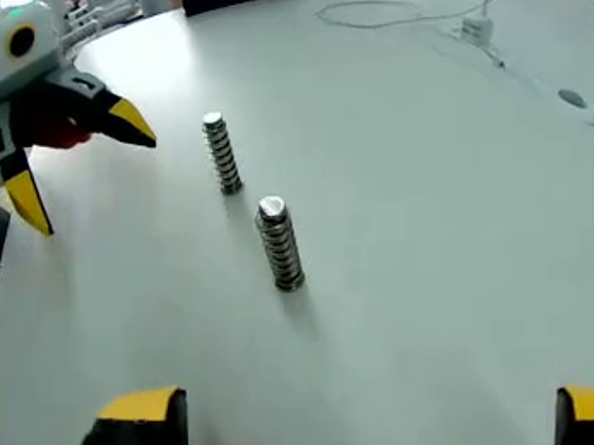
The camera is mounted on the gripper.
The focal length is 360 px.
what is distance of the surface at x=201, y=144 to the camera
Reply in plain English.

The surface at x=201, y=144 has a depth from the camera of 29.2 centimetres.

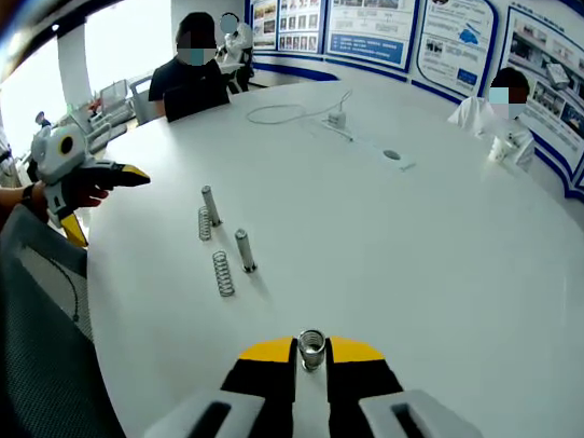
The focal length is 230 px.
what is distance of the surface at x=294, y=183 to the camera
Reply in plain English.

The surface at x=294, y=183 has a depth from the camera of 35.6 centimetres.

